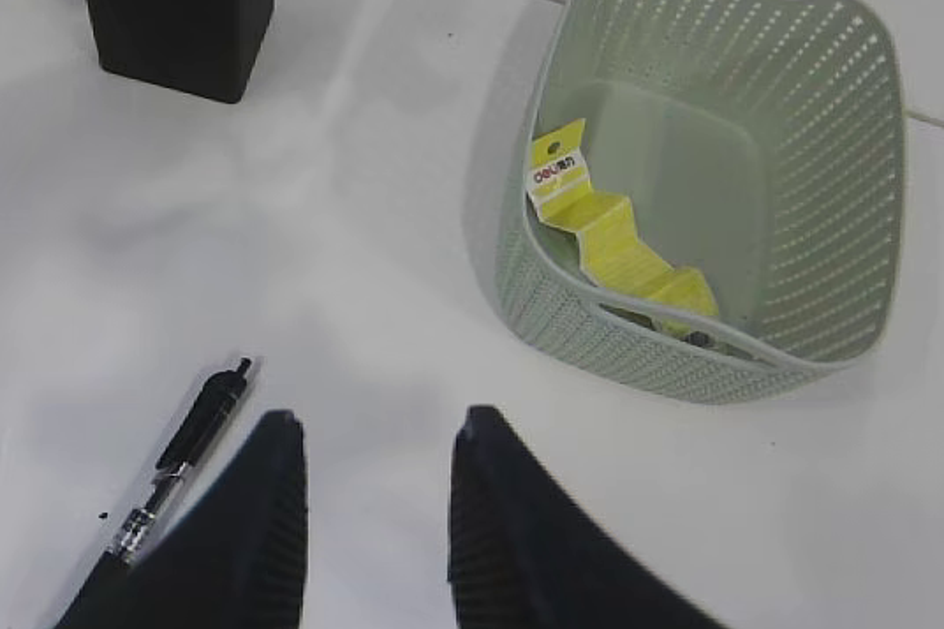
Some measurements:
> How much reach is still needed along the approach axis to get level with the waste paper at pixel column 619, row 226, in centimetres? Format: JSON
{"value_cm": 29.1}
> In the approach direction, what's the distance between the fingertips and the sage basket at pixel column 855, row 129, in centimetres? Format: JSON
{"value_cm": 29.4}
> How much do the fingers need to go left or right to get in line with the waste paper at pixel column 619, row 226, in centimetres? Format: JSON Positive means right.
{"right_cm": 12.5}
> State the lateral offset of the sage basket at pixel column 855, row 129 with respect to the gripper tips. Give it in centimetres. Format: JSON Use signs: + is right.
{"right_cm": 23.3}
